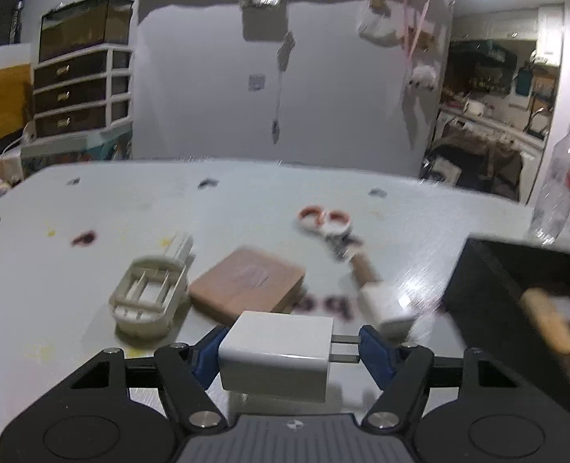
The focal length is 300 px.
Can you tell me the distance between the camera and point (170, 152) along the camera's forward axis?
1.067 metres

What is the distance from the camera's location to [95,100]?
2.472 ft

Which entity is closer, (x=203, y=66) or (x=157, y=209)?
(x=157, y=209)

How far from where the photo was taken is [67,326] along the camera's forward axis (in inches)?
6.99

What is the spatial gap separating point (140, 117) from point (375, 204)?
38.29 inches

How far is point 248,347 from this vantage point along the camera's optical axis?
11.7 cm

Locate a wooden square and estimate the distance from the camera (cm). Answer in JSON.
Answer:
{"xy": [248, 283], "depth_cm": 22.0}

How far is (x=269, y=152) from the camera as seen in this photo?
1.082 m

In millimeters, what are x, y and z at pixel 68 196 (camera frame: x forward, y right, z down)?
(375, -330, -63)

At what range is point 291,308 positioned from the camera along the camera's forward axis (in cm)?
22.3

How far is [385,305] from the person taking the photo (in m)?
0.204

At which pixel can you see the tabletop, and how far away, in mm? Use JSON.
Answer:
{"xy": [141, 200], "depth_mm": 369}

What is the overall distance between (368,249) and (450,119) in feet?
9.452

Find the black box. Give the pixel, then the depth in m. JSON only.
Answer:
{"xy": [510, 310], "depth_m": 0.148}

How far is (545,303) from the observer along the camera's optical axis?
20.3 centimetres

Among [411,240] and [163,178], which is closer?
[411,240]

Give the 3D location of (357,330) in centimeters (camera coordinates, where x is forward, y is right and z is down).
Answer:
(20.8, 5.3, 7.2)

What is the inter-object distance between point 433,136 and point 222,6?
3.014ft

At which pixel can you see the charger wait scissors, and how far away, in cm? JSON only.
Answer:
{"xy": [327, 225], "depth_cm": 33.1}

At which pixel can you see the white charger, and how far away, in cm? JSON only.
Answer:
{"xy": [276, 356], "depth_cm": 11.3}

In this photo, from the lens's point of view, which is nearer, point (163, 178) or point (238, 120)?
point (163, 178)

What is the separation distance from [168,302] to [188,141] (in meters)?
0.991
